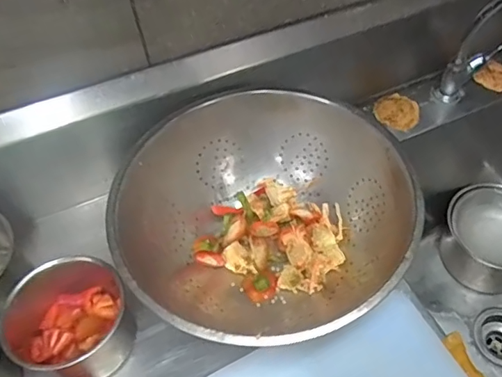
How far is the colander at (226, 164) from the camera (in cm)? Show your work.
Endpoints: (105, 215), (425, 215)
True size ≈ 37.8 cm
Size in pixels = 425 - 105 = 320 px
Focal length ≈ 500 px
Distance from the camera = focal length × true size / size in pixels = 500 × 37.8 / 320 = 59.1 cm
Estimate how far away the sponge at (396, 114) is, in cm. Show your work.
Endpoints: (372, 112), (420, 112)
True size ≈ 7.6 cm
Size in pixels = 420 - 372 = 48 px
Distance from the camera = focal length × true size / size in pixels = 500 × 7.6 / 48 = 79.2 cm
